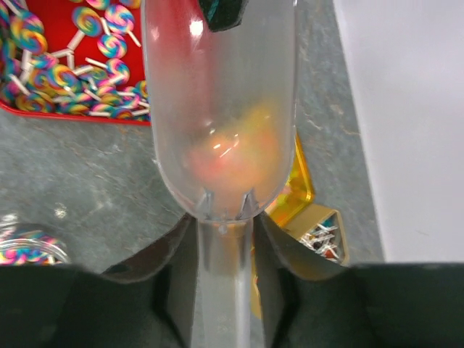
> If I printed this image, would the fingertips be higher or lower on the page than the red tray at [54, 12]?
lower
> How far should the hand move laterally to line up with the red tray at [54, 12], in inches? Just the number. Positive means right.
-6.3
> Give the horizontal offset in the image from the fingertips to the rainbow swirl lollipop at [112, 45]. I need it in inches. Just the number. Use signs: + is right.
-4.6
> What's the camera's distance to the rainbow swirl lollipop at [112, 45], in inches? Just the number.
11.3
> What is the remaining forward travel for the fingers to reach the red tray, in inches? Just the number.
8.0
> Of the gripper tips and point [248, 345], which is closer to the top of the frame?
the gripper tips
